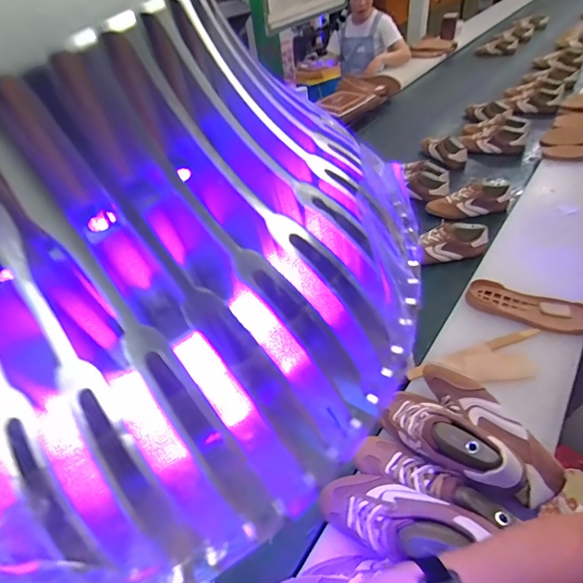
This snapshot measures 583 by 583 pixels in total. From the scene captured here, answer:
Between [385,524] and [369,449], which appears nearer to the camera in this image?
[385,524]

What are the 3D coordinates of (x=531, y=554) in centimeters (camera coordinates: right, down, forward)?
(22.1, 24.2, 34.6)

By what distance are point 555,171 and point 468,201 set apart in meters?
0.450

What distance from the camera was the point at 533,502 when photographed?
0.526m

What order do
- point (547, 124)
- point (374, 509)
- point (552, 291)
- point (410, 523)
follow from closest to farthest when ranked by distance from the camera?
point (410, 523) < point (374, 509) < point (552, 291) < point (547, 124)

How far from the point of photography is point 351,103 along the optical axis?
211.0 centimetres

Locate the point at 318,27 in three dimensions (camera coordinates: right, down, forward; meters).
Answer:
(0.167, -1.610, 2.287)

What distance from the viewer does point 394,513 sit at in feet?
1.529

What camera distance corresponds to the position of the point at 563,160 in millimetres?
1303

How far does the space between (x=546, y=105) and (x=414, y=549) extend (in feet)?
6.511

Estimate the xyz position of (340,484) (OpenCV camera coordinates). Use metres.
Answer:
(0.074, 0.294, 0.571)

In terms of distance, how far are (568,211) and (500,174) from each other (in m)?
0.503

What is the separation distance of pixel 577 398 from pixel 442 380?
41.6 cm

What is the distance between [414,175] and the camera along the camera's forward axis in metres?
1.318

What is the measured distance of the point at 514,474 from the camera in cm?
46.6

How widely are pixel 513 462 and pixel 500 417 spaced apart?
0.384 feet

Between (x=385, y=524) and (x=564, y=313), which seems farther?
(x=564, y=313)

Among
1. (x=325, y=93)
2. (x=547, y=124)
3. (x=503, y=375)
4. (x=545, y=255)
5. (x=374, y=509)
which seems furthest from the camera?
(x=325, y=93)

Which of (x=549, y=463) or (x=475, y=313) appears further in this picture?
(x=475, y=313)

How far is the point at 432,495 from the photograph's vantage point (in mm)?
508

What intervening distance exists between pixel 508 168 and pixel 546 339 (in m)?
0.908

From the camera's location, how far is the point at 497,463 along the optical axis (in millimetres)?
465

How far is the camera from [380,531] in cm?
46.9
